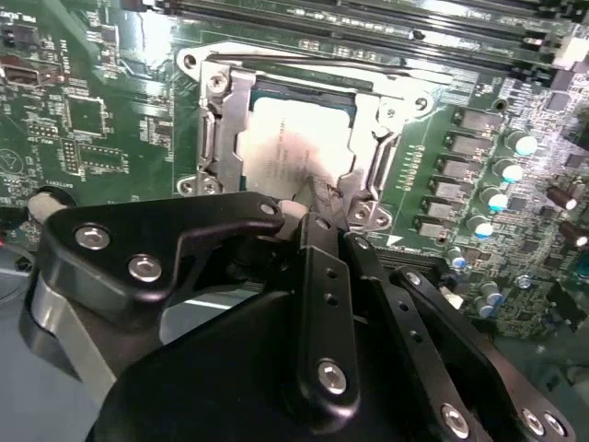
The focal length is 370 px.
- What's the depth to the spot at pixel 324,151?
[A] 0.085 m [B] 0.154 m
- B
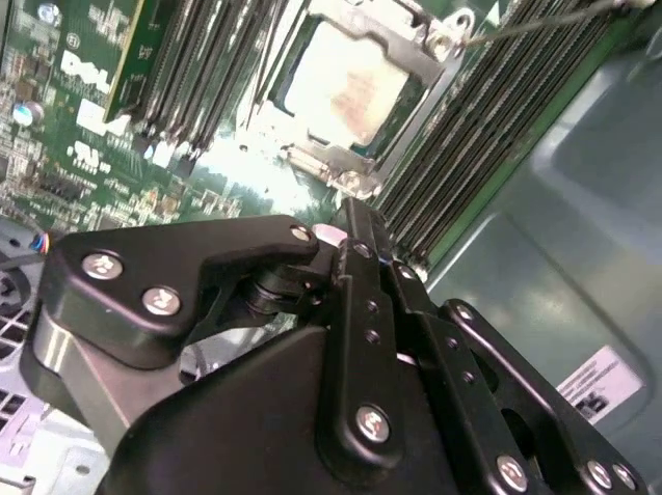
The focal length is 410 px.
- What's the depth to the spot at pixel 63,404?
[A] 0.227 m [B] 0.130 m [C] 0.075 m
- C
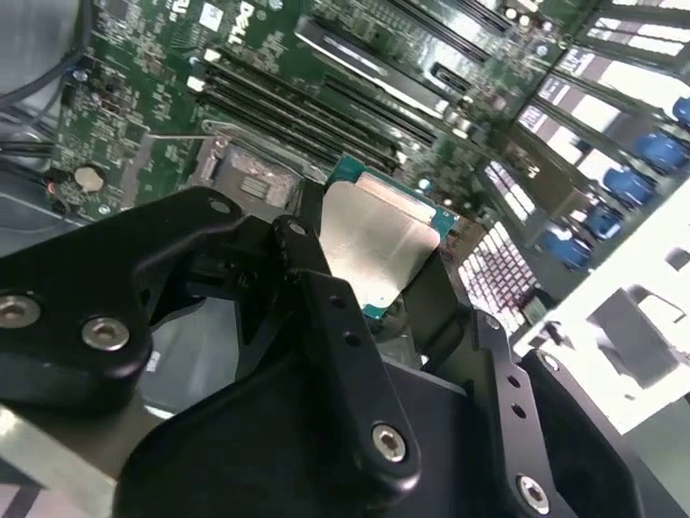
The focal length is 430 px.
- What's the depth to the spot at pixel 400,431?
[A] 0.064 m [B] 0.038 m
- A
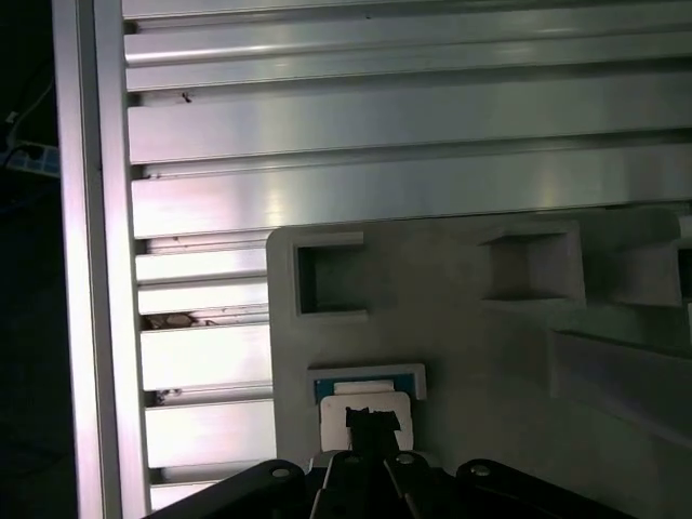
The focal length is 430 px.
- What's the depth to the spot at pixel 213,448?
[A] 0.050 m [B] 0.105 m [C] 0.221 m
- C
